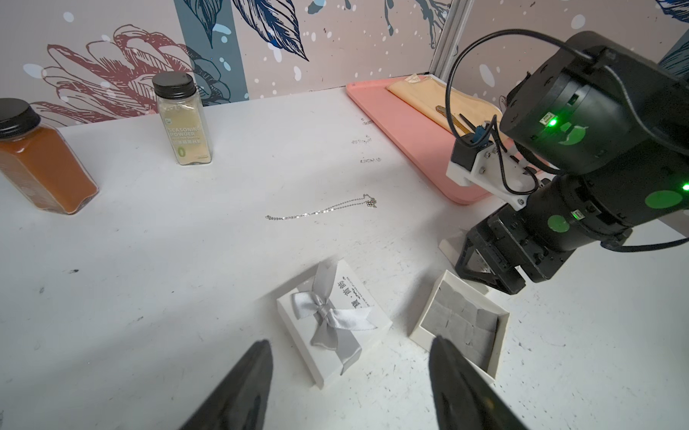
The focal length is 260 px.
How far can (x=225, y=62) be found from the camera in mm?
470

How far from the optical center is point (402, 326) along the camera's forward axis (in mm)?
268

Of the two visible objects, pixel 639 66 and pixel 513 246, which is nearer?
pixel 639 66

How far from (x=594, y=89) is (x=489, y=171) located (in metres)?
0.114

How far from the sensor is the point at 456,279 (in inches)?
10.87

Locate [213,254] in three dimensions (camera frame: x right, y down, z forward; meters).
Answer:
(-0.144, 0.041, 0.288)

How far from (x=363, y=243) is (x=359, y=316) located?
0.110 metres

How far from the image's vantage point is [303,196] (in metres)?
0.361

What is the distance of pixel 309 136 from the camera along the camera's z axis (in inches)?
17.90

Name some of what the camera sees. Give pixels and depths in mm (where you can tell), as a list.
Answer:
- grey bow (329, 318): 218 mm
- silver necklace (323, 211)

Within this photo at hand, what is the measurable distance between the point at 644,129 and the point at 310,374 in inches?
11.21

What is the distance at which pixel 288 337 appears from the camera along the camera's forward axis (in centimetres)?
24.7

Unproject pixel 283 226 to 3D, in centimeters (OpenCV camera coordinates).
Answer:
(-7.6, 1.3, 32.5)

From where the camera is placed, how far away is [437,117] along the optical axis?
1.775ft

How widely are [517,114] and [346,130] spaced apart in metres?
0.335

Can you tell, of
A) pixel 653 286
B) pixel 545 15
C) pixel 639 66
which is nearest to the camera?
pixel 639 66

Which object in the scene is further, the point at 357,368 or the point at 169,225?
the point at 169,225

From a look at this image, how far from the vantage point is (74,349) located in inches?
8.65
